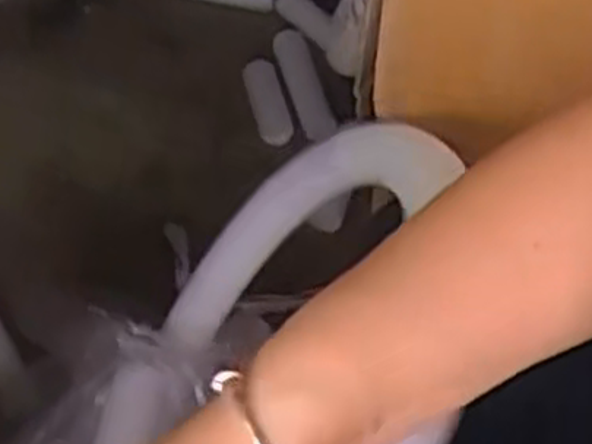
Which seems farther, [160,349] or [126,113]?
[126,113]

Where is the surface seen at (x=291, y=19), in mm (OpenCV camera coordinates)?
(-6, -280, 1454)

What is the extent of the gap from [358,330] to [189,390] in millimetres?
575

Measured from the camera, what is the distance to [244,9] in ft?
4.808

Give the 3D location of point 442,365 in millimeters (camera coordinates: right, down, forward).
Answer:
(47, 46, 338)

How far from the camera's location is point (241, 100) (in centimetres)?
138.8

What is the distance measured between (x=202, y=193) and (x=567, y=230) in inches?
41.28

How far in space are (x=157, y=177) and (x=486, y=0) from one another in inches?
31.77

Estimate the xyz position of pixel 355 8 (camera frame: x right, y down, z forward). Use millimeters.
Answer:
(68, -244, 1197)

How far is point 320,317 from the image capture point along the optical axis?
331 millimetres

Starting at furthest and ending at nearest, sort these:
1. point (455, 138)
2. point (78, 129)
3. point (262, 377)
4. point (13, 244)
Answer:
1. point (78, 129)
2. point (13, 244)
3. point (455, 138)
4. point (262, 377)

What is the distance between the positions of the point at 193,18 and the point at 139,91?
0.138 m

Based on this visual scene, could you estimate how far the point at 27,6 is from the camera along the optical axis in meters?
1.522

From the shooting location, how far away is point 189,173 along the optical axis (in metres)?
1.366

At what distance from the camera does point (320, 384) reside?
0.314m

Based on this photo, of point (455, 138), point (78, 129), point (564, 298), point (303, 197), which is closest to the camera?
point (564, 298)

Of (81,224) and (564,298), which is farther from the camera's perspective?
(81,224)

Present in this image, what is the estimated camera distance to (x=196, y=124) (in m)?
1.371

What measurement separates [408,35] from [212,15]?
803 millimetres

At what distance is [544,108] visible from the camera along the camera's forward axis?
66.2 centimetres

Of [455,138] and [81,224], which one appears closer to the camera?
[455,138]

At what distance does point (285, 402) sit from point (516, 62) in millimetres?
394

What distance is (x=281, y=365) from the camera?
0.318 metres
